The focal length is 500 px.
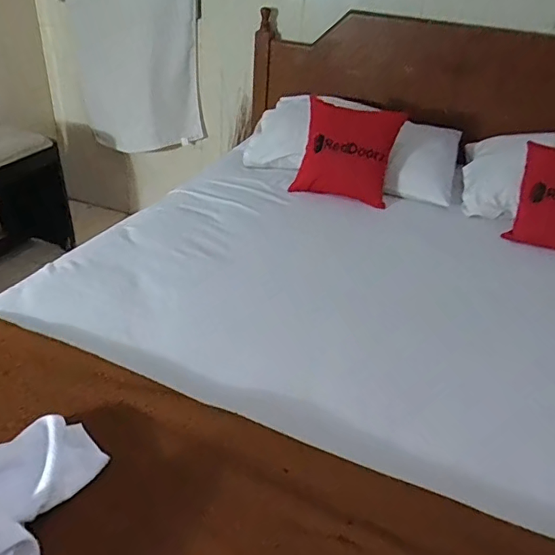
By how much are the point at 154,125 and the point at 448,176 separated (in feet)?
4.215

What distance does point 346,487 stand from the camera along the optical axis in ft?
2.033

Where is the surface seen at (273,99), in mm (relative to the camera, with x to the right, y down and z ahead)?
(-17, -699, 1980)

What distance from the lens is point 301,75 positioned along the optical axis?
2.024m

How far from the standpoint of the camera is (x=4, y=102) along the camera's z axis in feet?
6.982

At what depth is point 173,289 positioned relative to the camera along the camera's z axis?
3.286 ft

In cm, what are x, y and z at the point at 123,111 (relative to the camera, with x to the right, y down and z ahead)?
(-66.9, -72.2, 219.7)

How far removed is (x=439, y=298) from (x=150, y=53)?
1.515 m

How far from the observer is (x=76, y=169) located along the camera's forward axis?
253.2cm

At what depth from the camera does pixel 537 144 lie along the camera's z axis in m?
1.348

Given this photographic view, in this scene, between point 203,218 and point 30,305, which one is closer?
point 30,305

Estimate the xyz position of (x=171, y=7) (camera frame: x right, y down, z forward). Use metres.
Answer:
(-0.401, -1.025, 1.918)

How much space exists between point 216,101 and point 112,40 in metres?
0.504

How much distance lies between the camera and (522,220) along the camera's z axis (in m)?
1.326

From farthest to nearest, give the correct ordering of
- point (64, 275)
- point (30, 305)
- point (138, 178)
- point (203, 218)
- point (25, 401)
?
point (138, 178) > point (203, 218) > point (64, 275) > point (30, 305) > point (25, 401)

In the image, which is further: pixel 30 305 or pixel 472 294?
pixel 472 294

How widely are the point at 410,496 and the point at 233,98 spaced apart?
68.75 inches

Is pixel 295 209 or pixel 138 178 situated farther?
pixel 138 178

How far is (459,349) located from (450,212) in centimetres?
38.3

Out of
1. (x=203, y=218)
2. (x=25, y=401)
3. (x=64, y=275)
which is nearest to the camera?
(x=25, y=401)

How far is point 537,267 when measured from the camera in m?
1.386

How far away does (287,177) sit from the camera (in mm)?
1492

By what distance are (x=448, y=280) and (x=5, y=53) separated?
2004 millimetres
